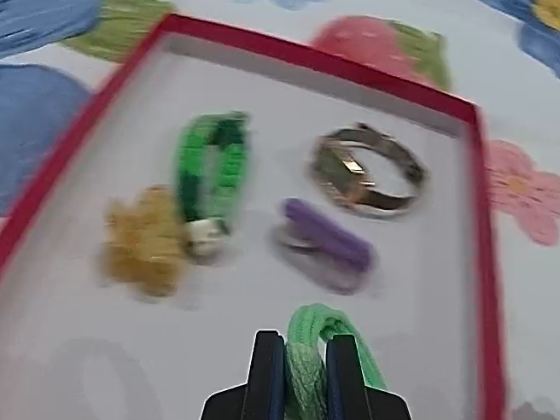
- Splitting the image with a vertical line between the yellow flower clip at (144, 244) and the purple clip at (328, 244), is the yellow flower clip at (144, 244) in the right or left part? Return JSON.
- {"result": "left"}
- Someone told to hand over the left one of the purple clip at (328, 244) and the yellow flower clip at (144, 244), as seen in this photo, gives the purple clip at (328, 244). Was that wrong? Return JSON.
- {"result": "yes"}
- If this photo were cut into a left photo and a right photo, which one, left or right, would the red-rimmed shallow box at (476, 201) mostly be missing from? Return JSON.
- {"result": "left"}
